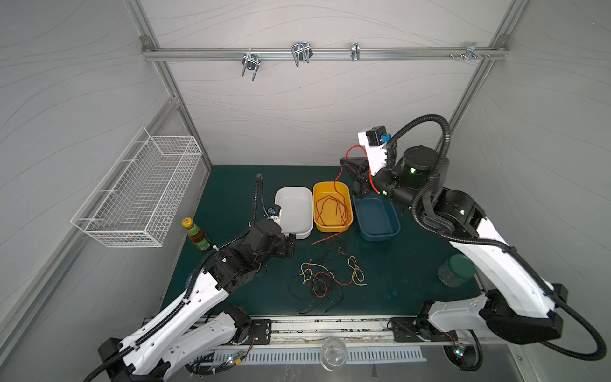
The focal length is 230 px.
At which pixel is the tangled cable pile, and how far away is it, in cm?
(321, 279), 85.0 cm
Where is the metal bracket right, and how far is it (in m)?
(471, 50), 0.783 m
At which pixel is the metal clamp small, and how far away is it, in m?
(355, 54), 0.795 m
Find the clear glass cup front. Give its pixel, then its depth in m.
(333, 351), 0.648 m
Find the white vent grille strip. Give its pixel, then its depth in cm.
(246, 355), 70.4 cm
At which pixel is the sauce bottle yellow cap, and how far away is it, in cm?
(197, 236), 85.0 cm
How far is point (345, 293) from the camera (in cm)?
83.1
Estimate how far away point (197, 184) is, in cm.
117.1
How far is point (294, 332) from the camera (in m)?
0.761
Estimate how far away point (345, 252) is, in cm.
92.9
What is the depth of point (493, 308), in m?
0.466
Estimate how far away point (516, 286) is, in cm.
38.4
